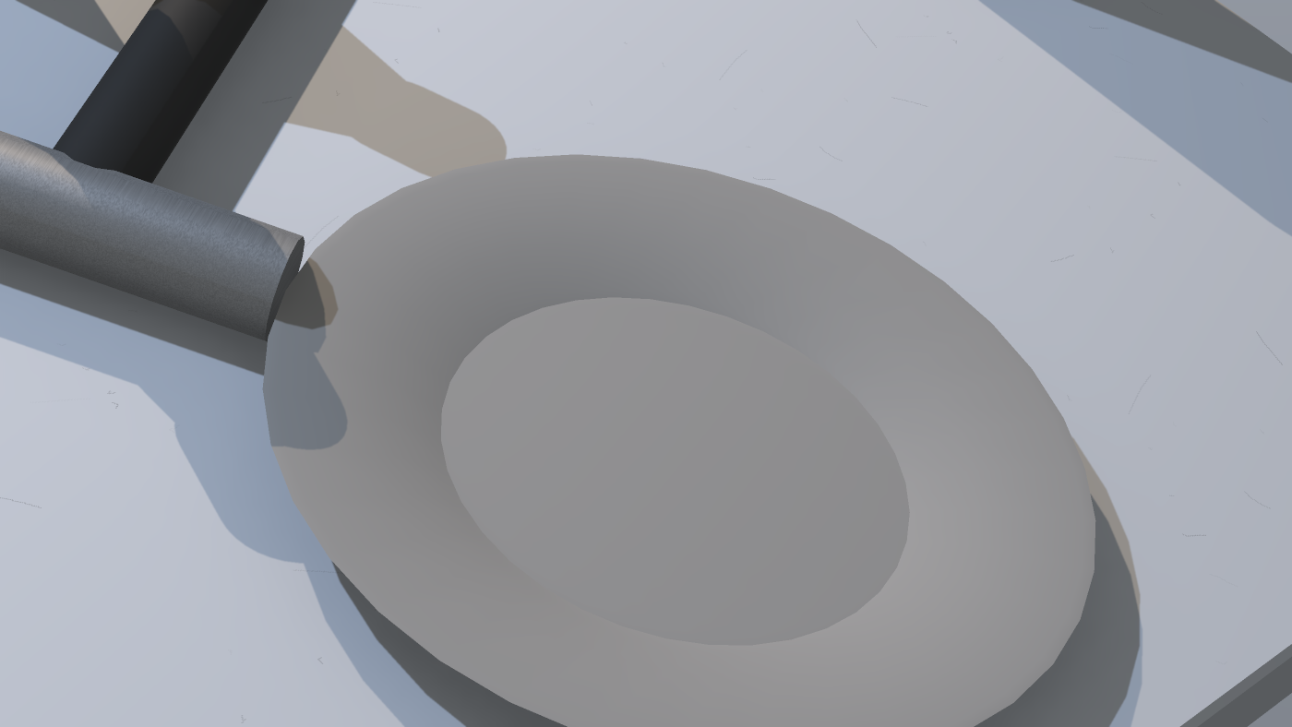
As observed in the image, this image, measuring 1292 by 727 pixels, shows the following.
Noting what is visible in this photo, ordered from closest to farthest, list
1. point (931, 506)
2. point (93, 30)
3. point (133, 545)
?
point (133, 545) < point (931, 506) < point (93, 30)

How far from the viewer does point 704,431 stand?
0.70 m

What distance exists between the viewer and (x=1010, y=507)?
0.69m

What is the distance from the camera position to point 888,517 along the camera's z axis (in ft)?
2.27

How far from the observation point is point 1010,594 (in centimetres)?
67.0

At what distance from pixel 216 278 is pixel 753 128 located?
19.2 cm

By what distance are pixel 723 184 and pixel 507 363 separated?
9.3cm

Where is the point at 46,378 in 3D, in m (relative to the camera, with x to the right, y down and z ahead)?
(-0.140, 0.004, 0.661)

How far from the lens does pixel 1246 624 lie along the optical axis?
0.70m

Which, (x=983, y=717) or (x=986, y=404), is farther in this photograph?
(x=986, y=404)

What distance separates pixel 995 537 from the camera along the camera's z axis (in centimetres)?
68.5

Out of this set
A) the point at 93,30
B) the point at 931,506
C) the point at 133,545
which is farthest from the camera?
the point at 93,30

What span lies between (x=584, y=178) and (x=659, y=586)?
0.14 meters

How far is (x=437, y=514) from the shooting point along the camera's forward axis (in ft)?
2.13

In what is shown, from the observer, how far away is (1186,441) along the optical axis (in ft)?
2.45

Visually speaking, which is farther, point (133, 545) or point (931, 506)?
point (931, 506)

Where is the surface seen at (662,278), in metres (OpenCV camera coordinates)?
(0.004, -0.022, 0.733)

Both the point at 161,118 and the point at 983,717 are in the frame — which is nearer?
the point at 983,717

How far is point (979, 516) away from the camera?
69.1 cm

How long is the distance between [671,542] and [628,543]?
11mm

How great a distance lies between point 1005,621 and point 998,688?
0.079ft

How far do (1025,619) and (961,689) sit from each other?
1.24 inches

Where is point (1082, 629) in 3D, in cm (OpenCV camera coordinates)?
(10.6, 6.5, 68.5)
